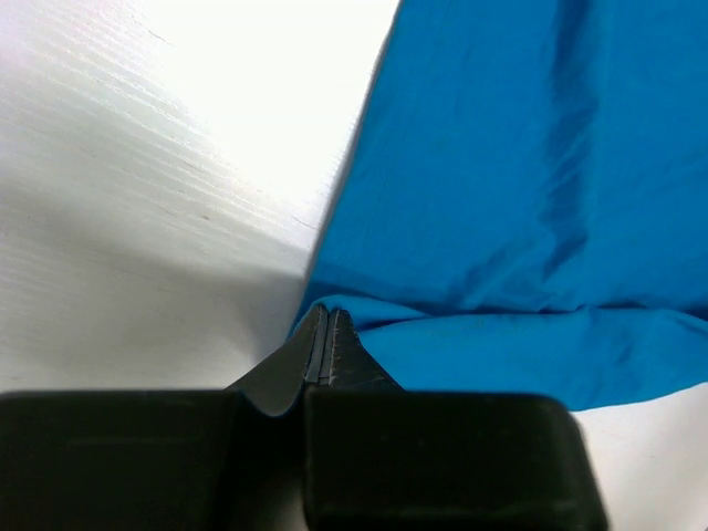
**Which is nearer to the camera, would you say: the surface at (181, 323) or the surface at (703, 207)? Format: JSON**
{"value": "surface at (181, 323)"}

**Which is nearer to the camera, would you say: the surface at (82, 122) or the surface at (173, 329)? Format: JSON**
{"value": "surface at (82, 122)"}

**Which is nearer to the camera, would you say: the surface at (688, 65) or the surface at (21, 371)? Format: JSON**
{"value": "surface at (21, 371)"}

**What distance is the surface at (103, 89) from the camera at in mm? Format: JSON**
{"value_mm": 133}

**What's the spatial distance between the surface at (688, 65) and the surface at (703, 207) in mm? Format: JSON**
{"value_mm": 107}

